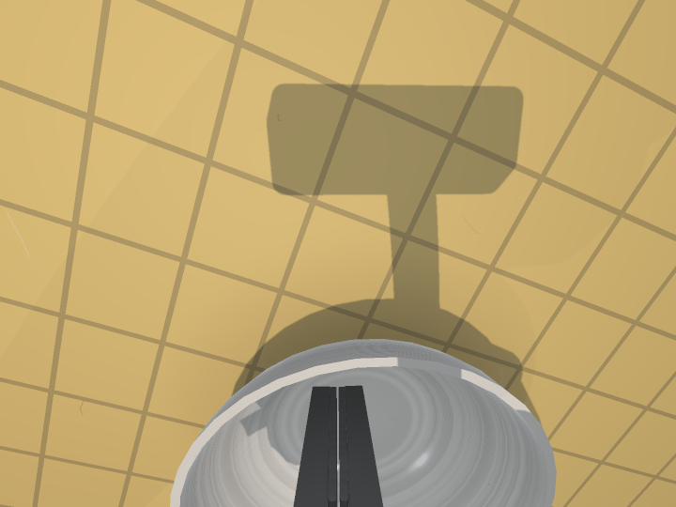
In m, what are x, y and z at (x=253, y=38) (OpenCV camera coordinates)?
(-0.026, -0.067, 0.095)

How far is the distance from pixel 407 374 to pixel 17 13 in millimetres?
181

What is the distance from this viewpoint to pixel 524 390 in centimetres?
14.5

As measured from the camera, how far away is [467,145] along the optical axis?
0.109 metres

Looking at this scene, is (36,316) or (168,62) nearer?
(168,62)

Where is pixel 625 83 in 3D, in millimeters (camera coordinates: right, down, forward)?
(100, -59, 106)

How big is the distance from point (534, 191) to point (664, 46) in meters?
0.060

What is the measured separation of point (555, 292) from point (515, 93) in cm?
8.2

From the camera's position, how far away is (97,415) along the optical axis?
135mm

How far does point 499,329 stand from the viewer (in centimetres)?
13.4

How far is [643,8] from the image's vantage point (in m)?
0.099

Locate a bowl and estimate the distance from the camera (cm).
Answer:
[410, 428], 14.3 cm

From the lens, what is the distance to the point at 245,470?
129 millimetres

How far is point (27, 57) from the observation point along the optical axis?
0.093 m

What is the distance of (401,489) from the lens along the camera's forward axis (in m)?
0.147

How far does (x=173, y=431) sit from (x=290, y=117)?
146 millimetres
